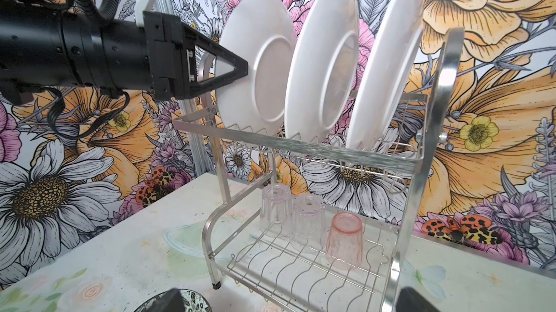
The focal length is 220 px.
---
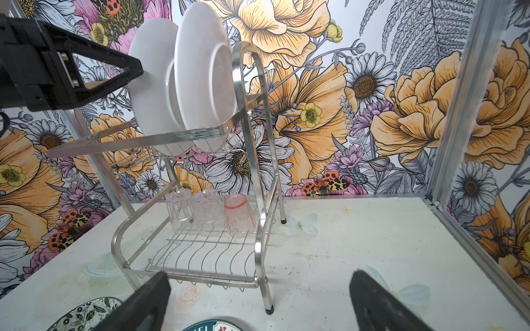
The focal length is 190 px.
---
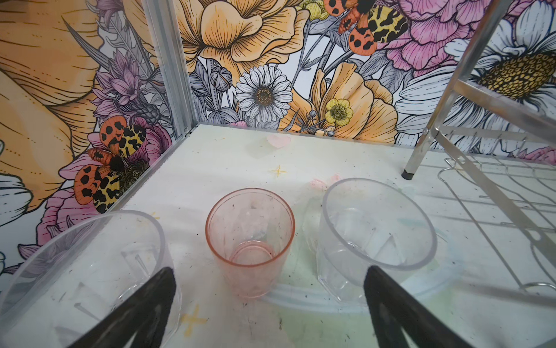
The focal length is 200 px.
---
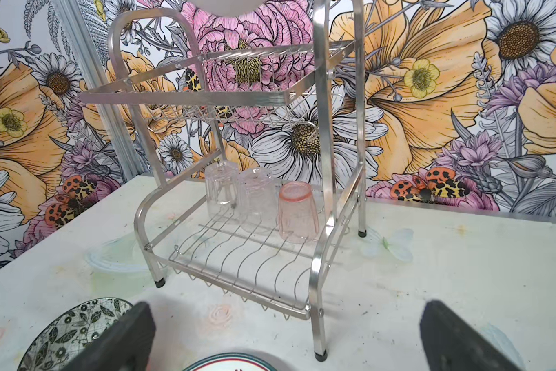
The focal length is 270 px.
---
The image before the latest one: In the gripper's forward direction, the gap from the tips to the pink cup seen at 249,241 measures 112 mm.
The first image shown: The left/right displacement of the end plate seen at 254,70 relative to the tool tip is 42 mm to the left.
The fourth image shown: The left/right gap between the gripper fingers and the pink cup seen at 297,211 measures 21 mm to the right.
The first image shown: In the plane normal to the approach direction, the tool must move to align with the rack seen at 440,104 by 135 mm to the right and 54 mm up.
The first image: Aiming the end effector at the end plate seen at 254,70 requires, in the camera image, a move up.
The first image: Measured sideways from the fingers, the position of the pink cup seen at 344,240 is 102 mm to the right.
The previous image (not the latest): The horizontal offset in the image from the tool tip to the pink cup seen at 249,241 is 23 mm to the left.
